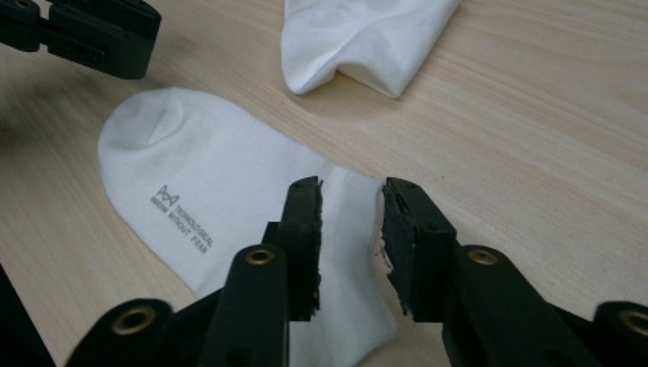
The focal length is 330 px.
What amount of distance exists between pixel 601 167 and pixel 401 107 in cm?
8.6

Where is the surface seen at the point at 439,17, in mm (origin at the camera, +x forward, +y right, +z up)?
(166, 58, 83)

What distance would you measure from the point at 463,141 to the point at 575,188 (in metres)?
0.046

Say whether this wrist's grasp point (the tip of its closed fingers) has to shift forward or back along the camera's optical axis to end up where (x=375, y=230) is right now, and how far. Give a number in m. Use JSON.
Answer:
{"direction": "forward", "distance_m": 0.025}

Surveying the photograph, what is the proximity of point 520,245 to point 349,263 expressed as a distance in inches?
2.58

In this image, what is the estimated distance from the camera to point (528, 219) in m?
0.129

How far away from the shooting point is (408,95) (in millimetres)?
166

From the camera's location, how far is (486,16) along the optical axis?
0.181 metres

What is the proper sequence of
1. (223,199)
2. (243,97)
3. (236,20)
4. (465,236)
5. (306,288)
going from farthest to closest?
(236,20), (243,97), (223,199), (465,236), (306,288)

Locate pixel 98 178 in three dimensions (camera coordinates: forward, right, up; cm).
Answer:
(17.8, -12.2, 0.3)

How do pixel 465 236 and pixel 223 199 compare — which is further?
pixel 223 199

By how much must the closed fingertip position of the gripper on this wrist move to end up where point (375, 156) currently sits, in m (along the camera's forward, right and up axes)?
(0.041, 0.015, 0.019)

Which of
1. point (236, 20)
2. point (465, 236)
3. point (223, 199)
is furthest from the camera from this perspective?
point (236, 20)

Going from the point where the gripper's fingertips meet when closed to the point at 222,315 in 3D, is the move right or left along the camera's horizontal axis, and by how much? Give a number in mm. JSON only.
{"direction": "left", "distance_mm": 25}

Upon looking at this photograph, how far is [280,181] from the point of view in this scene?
155 mm

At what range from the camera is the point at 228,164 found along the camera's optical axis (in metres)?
0.165

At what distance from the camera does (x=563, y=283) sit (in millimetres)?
117

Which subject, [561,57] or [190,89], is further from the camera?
[190,89]

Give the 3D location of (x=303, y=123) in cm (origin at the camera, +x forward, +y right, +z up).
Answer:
(17.0, -1.0, 3.1)

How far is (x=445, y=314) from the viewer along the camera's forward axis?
0.232 ft

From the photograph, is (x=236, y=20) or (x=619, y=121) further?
(x=236, y=20)

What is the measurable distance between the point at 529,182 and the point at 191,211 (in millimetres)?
148

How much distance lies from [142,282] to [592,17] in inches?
9.94

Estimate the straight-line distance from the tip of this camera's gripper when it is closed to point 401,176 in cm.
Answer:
4.4

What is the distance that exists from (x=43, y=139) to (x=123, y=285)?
12.0 centimetres

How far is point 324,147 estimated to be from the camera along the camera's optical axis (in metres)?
0.161

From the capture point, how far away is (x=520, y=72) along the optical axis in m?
0.160
